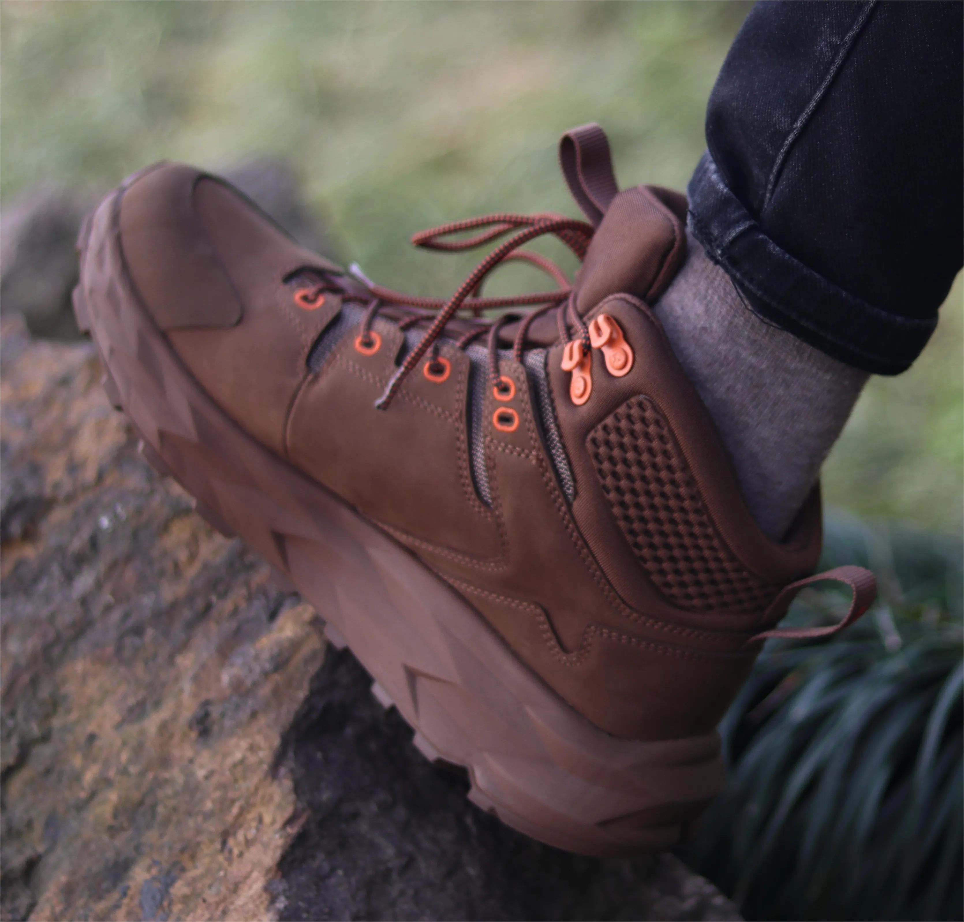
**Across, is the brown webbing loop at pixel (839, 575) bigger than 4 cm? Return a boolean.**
false

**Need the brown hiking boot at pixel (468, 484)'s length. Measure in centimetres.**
30.1 cm

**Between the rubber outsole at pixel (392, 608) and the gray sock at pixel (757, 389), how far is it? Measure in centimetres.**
16.7 cm

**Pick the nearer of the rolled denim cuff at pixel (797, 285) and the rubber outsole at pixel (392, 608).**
the rolled denim cuff

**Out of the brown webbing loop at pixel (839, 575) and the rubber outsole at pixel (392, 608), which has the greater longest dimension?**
the rubber outsole

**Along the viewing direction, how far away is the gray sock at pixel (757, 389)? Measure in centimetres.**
48.6 cm

